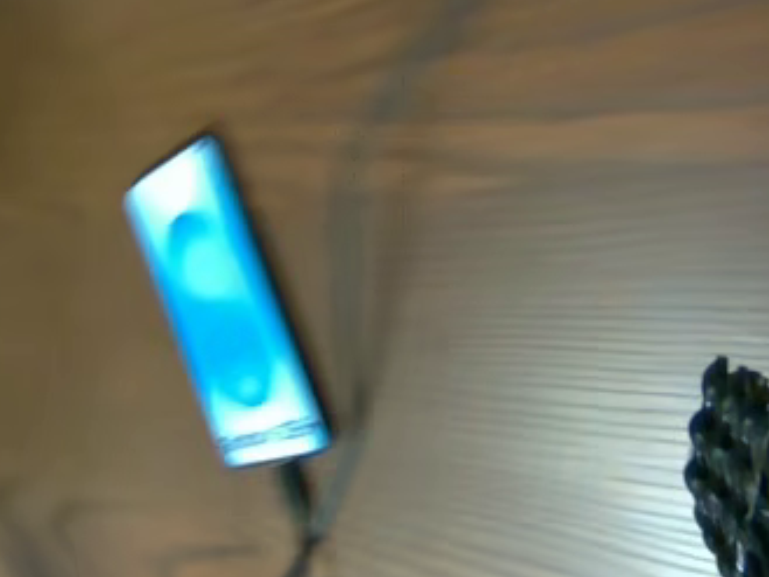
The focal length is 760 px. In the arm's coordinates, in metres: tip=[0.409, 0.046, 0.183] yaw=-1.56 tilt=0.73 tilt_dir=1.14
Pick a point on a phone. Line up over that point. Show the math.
Phone: pixel (192, 230)
Where the gripper would land: (672, 241)
Offset right in the image ≈ -0.216 m
Offset up in the image ≈ -0.022 m
Image right, in the arm's axes = (cos(yaw), sin(yaw)) = (cos(-1.56), sin(-1.56)) = (0.011, -1.000)
Image up, in the arm's axes = (-sin(yaw), cos(yaw)) = (1.000, 0.011)
Move = offset right * image right + offset up * image up = -0.216 * (0.011, -1.000) + (-0.022) * (1.000, 0.011) = (-0.024, 0.216) m
Target = tip + move = (0.409, 0.046) + (-0.024, 0.216) = (0.385, 0.262) m
Length of the move = sqrt((-0.024)^2 + 0.216^2) = 0.217 m
Lined up already (within 0.02 m)? 0.217 >= 0.02, so no
